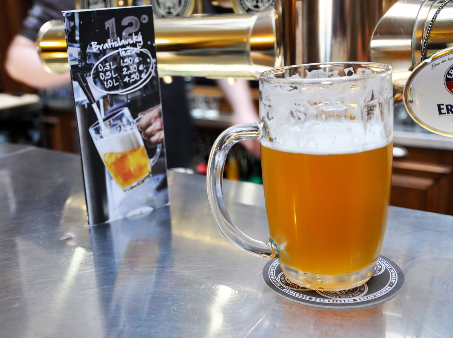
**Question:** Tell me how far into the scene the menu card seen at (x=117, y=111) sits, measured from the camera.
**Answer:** Approximately 66.1 centimeters.

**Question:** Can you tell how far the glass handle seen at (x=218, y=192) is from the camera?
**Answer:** Approximately 53.4 centimeters.

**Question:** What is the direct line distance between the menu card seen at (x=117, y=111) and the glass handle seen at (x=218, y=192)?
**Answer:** Approximately 17.1 centimeters.

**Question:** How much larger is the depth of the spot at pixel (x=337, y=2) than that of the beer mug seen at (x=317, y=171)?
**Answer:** Approximately 10.0 centimeters.

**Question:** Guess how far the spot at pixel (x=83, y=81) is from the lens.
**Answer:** Approximately 63.3 centimeters.

